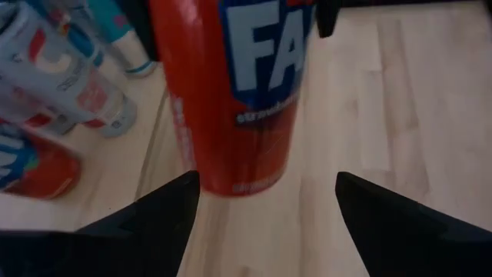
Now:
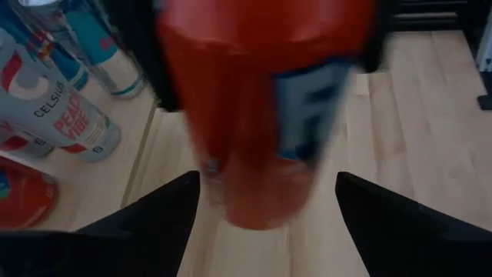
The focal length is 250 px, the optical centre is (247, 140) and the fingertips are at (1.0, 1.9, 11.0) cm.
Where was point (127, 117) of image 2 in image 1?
[142, 94]
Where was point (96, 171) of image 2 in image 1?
[115, 146]
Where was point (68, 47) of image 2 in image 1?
[85, 24]
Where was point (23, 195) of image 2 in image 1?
[50, 167]
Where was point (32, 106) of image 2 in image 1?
[56, 80]
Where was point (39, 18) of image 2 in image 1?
out of view
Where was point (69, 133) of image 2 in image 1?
[90, 107]
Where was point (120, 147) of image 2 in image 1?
[137, 122]
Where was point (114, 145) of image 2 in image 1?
[132, 120]
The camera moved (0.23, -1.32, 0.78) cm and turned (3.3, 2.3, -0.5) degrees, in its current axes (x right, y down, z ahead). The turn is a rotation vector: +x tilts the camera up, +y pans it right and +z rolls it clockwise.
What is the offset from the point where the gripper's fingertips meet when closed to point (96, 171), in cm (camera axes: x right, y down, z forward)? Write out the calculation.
Same point in image 1: (115, 146)
Lens distortion: small, but the point shifts too little to triangulate reliably
Depth: about 28.7 cm
Right of the camera: about -17.6 cm
Down from the camera: about 3.6 cm
From the fingertips = (right, down, depth) - fingertips = (-17.6, 3.6, 28.7) - (1.0, 1.9, 11.0) = (-18.6, 1.7, 17.7) cm
Would closing now pinch that exact spot? no
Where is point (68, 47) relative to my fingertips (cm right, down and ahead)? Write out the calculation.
Same point in image 1: (85, 24)
Lens distortion: small
Corrected for the turn = (85, 24) rotated by (-3.3, -2.3, 0.5) degrees = (76, 37)
Shift in y = 37 - 47 = -10 px
Pixels from centre = 37 - 140 = -103 px
Depth = (focal length * move down - pixels from centre * move ahead) / shift = (250 * (-1.32) - (-103) * 0.78) / (-10) = (-330 - (-80.34)) / (-10) = -249.66 / (-10) = 25.0 cm
Right of the camera: about -18.2 cm
Down from the camera: about -9.5 cm
From the fingertips = (right, down, depth) - fingertips = (-18.2, -9.5, 25.0) - (1.0, 1.9, 11.0) = (-19.2, -11.4, 14.0) cm
Would closing now pinch that exact spot? no
